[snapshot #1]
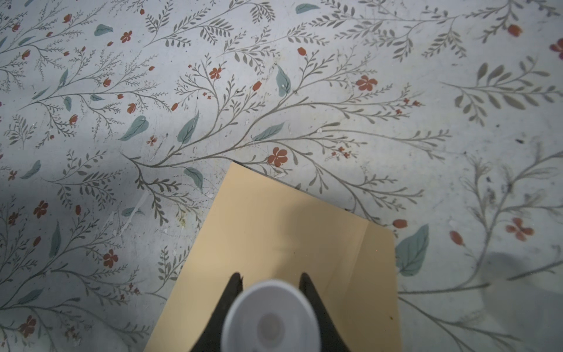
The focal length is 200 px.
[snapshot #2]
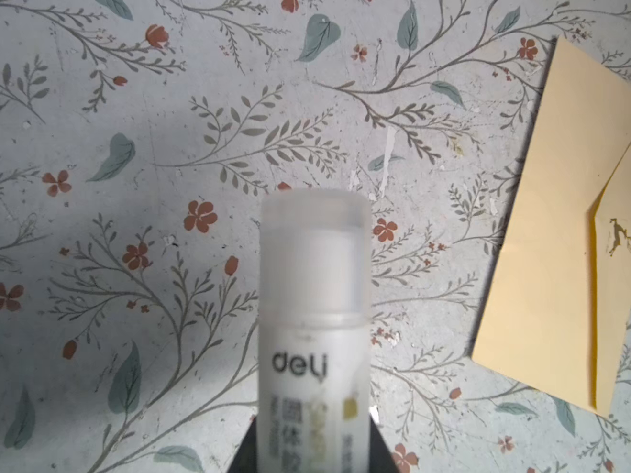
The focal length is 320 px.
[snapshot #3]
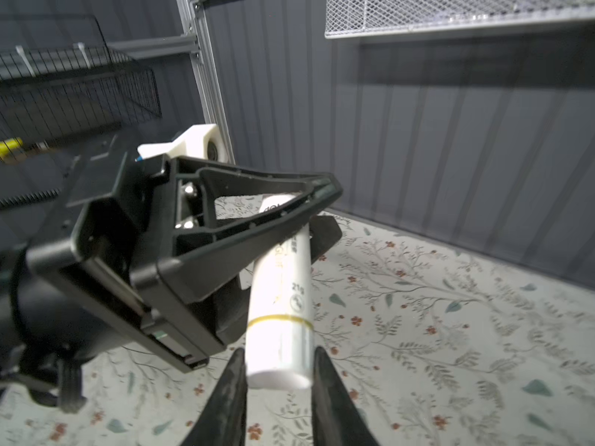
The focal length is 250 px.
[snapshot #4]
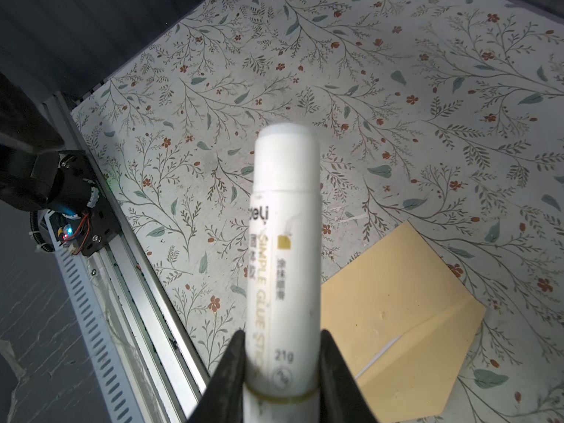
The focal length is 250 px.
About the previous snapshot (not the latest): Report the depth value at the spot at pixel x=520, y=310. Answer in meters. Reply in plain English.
Roughly 0.411 meters.
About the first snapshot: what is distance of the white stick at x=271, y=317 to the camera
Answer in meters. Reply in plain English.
The white stick at x=271, y=317 sits about 0.070 meters away.
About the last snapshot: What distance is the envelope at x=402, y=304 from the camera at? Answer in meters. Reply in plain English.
Somewhere near 0.306 meters.
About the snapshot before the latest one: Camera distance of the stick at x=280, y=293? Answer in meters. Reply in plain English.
Roughly 0.090 meters from the viewpoint.
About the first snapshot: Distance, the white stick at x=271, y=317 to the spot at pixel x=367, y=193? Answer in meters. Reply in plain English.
Around 0.101 meters, point to point.
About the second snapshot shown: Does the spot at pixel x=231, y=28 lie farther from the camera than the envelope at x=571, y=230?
Nope.
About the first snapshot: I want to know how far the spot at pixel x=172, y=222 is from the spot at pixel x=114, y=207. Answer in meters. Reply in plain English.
Approximately 0.063 meters.
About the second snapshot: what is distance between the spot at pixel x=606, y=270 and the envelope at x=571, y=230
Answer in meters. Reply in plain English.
Close to 0.040 meters.
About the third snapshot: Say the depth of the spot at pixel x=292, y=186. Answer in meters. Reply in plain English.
Estimated at 0.120 meters.
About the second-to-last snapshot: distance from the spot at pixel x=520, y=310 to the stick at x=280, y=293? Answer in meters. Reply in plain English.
Straight line: 0.482 meters.
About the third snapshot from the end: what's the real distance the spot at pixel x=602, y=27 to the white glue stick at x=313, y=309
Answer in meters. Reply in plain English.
Just about 0.325 meters.
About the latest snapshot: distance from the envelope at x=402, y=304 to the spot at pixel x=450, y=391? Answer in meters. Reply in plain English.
They're about 0.092 meters apart.
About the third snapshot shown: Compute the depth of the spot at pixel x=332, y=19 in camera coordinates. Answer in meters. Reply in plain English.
It's 0.349 meters away.
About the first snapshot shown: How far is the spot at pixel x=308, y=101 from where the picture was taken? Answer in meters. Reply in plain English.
Its depth is about 0.166 meters.
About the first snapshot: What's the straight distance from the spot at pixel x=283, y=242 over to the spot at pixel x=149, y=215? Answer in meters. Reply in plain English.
Roughly 0.117 meters.
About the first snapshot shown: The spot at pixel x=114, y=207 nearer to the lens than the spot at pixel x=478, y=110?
Nope.
